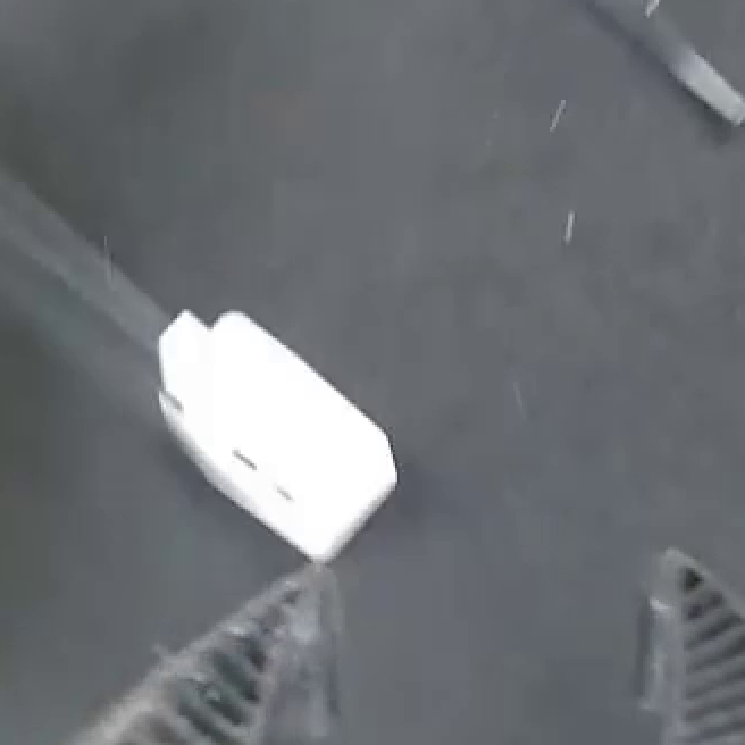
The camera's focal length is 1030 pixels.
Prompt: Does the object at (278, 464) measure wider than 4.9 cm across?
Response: nope

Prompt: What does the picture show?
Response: A bright white, blocky object lies on a dark grey surface near two ribbed gripper fingers, with part of another pale item at the top right.

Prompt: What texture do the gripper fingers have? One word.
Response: Ribbed

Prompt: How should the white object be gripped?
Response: Close the fingers gently on its two long opposite sides.

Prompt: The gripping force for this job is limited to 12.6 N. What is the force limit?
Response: The gripping force limit is 12.6 N.

